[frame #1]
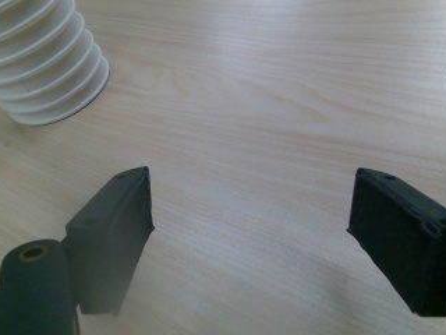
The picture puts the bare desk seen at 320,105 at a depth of nineteen centimetres.
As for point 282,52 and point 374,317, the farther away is point 282,52.
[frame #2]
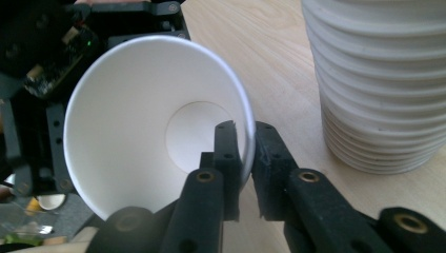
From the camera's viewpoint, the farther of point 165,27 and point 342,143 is point 342,143.
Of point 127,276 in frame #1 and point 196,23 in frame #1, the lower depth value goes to point 127,276 in frame #1.
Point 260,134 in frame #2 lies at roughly nine centimetres from the camera.
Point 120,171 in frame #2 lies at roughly twelve centimetres from the camera.
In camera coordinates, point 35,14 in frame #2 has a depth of eleven centimetres.
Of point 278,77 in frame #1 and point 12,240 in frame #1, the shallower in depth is point 12,240 in frame #1.
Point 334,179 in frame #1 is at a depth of sixteen centimetres.
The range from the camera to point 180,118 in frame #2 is seventeen centimetres.
